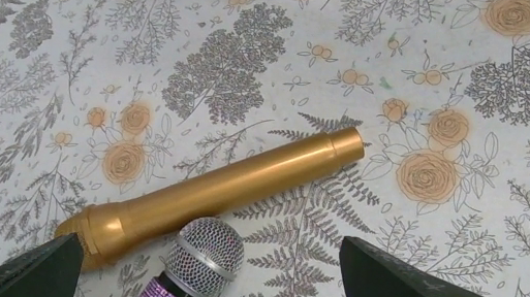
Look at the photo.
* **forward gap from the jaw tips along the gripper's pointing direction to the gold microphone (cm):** 10.3
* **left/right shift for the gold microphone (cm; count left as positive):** 7.0
